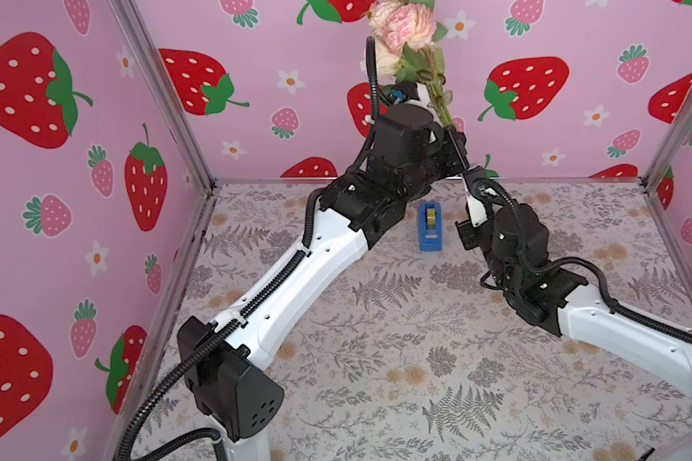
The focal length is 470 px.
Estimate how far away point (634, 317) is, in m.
0.534
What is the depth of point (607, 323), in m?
0.542
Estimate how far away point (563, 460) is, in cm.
80.5
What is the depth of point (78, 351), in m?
0.783
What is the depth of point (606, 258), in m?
1.081
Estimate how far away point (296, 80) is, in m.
1.043
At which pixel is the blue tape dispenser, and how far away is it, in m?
(431, 214), 1.085 m
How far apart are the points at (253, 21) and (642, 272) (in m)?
0.998
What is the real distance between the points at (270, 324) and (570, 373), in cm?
65.7
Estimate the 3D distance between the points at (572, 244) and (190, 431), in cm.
89.0
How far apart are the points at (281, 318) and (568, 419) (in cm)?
62.2
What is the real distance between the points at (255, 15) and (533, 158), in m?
0.741
